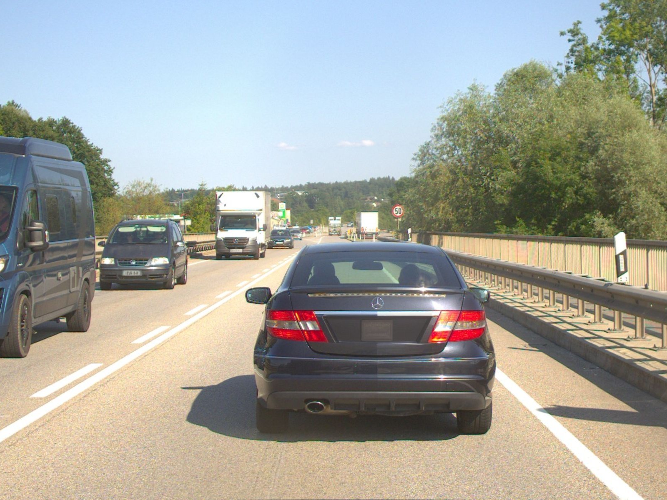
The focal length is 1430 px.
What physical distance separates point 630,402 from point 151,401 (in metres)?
4.14

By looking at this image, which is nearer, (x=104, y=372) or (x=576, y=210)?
(x=104, y=372)

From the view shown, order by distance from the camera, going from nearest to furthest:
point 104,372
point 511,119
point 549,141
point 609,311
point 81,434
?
point 81,434, point 104,372, point 609,311, point 549,141, point 511,119

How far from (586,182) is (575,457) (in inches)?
1916

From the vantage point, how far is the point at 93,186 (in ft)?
67.0

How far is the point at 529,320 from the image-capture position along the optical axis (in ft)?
72.9

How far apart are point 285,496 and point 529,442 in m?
2.52

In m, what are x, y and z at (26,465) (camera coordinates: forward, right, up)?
(9.02, -1.93, -1.35)

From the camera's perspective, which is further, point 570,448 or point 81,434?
point 81,434

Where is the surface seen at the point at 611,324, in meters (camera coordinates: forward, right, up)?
(18.62, 3.63, -0.97)

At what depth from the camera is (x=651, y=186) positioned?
5553 cm

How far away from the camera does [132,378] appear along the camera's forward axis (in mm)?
14191

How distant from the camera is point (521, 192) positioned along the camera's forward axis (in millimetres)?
58768

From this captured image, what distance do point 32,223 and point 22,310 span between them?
1217mm

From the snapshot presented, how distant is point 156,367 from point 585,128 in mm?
47760

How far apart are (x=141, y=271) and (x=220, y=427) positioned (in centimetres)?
2328

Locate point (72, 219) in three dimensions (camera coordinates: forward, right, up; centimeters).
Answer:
(1886, -343, 40)

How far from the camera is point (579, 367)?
1528cm

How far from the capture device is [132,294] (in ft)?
101

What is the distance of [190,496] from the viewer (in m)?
8.06

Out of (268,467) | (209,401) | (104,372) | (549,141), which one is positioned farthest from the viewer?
(549,141)

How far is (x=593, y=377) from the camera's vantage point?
14279mm

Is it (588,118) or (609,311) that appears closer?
(609,311)
